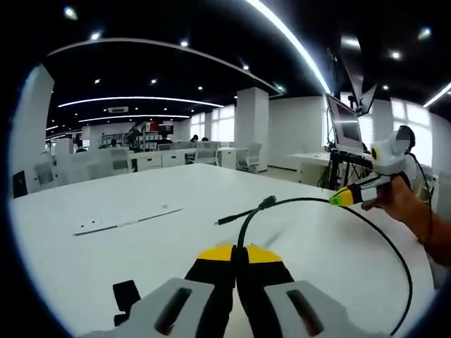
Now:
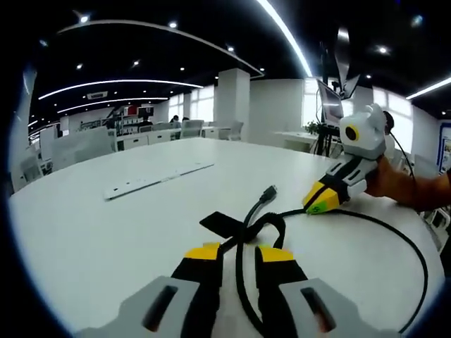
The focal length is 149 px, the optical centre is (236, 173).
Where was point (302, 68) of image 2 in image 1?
[320, 84]
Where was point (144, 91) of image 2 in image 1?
[165, 108]
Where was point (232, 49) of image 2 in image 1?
[247, 67]
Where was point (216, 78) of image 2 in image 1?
[235, 97]
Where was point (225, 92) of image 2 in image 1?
[245, 112]
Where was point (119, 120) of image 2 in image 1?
[140, 135]
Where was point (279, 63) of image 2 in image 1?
[296, 80]
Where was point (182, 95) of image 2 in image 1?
[203, 114]
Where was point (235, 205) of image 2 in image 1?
[153, 277]
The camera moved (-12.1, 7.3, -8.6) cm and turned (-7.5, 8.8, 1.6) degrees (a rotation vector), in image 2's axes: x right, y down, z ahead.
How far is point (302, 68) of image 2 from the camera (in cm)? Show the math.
In image 1: (320, 84)
Lens distortion: too large to triangulate
Depth ≈ 323.4 cm
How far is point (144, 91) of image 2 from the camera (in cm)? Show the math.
In image 1: (165, 108)
Lens distortion: too large to triangulate
Depth ≈ 478.5 cm
